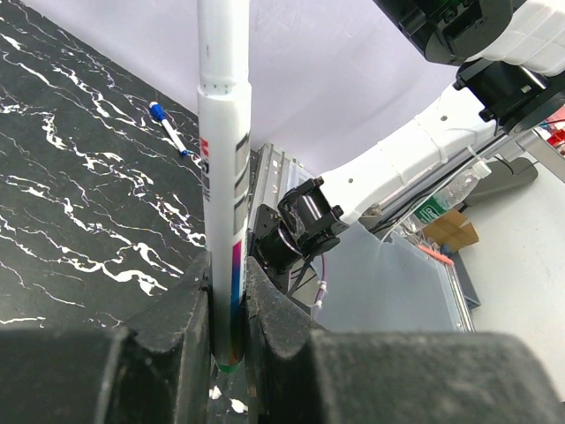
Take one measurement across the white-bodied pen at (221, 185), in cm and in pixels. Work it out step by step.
Physical size ≈ 1.0 cm
Opposite edges: (203, 185), (249, 185)
Size in pixels = 249 - 203 = 46 px
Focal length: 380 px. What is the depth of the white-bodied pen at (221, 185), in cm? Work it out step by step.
Distance from the camera = focal length × physical size / size in pixels = 380 × 1.0 / 46 = 8.3 cm
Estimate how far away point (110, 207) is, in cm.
47.9
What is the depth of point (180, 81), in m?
0.715
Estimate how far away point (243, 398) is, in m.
0.426
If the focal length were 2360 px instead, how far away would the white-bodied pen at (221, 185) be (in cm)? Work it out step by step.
Distance from the camera = focal length × physical size / size in pixels = 2360 × 1.0 / 46 = 51.3 cm
